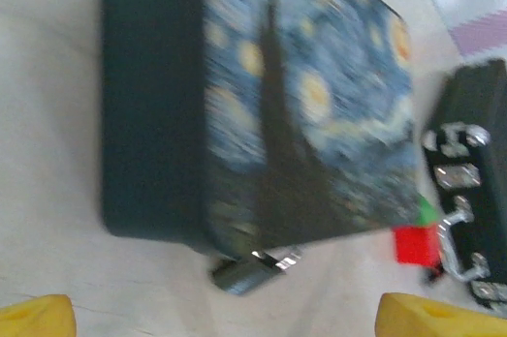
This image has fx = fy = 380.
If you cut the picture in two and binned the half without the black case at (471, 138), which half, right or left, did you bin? Left.
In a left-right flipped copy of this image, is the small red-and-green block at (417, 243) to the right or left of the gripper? Left.
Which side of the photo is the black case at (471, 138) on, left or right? Right.
